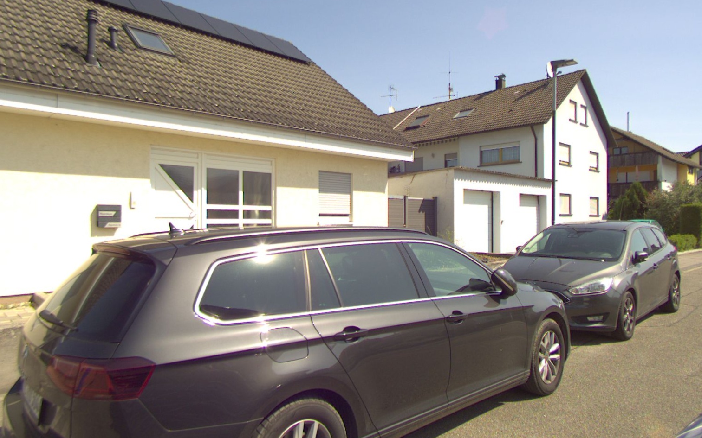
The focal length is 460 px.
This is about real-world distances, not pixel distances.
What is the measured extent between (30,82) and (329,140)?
5879mm

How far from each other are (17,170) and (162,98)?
2.46 m

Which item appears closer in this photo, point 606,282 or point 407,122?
point 606,282

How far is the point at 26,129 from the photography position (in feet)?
22.0

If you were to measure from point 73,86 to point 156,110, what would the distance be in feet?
4.31

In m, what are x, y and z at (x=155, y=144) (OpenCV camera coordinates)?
(-3.60, -1.32, 8.21)

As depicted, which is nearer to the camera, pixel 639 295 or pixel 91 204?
pixel 639 295

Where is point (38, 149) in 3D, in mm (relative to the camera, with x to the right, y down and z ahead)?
(-4875, -1043, 6843)

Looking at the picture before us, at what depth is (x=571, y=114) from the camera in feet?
91.5

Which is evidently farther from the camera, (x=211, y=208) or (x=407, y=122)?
(x=407, y=122)

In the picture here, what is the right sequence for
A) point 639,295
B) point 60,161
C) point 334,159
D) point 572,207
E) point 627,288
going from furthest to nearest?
point 572,207, point 334,159, point 60,161, point 639,295, point 627,288

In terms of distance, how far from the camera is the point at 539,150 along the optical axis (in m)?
25.6

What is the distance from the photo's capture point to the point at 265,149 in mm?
9912

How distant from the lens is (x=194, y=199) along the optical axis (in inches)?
348

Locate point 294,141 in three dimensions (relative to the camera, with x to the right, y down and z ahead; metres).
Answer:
(-1.22, -1.59, 9.74)

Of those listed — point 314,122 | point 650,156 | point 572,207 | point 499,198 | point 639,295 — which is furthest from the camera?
point 650,156

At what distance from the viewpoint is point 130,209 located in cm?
784

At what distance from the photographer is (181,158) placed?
862 cm

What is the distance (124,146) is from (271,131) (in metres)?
2.83

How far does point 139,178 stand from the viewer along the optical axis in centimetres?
797

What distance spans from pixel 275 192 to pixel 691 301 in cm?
816

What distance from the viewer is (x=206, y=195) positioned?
8962 mm

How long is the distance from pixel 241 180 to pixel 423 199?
649 centimetres
